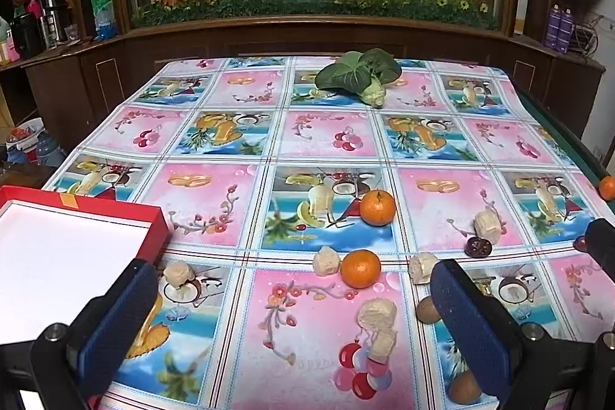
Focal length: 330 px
Teleop here, how wide is the orange at column 361, row 266 so I can set the jaws? Approx. 3.2 cm
The red-rimmed white box — depth? Approx. 25.3 cm
Find the depth of the orange at column 361, row 266. Approx. 24.4 cm
